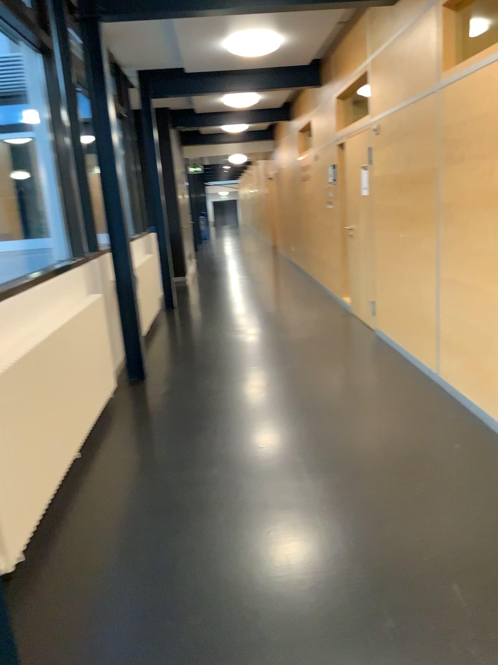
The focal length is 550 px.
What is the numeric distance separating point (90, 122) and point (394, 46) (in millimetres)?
2480

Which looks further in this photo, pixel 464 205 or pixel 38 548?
pixel 464 205

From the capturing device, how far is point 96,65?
4293 millimetres

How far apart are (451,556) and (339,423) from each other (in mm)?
1385

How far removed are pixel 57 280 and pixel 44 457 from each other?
1.25m

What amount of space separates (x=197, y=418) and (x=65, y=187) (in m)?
2.04

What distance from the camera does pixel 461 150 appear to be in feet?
10.8

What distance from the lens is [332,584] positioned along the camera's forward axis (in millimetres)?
2084

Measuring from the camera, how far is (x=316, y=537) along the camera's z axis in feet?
7.80

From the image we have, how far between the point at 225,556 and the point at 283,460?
2.87 ft

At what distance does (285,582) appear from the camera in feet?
6.95

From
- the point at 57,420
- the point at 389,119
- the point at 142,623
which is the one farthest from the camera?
the point at 389,119

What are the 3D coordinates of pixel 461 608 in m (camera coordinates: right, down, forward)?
(0.74, 0.98, 1.92)

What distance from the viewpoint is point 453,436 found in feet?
10.6

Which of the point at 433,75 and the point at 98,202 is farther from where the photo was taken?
the point at 98,202

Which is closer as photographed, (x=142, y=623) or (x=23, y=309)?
(x=142, y=623)

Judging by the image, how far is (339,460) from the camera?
3.05 m

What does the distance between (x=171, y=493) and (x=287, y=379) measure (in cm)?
178

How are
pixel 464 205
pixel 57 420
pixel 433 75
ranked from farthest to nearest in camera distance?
pixel 433 75 > pixel 464 205 > pixel 57 420

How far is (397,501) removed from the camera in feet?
8.54

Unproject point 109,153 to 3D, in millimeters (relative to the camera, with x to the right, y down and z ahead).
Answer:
(-1129, -1394, 4477)

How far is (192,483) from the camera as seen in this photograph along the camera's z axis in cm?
291

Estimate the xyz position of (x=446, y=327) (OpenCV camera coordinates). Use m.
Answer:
(1.35, 0.01, 3.76)
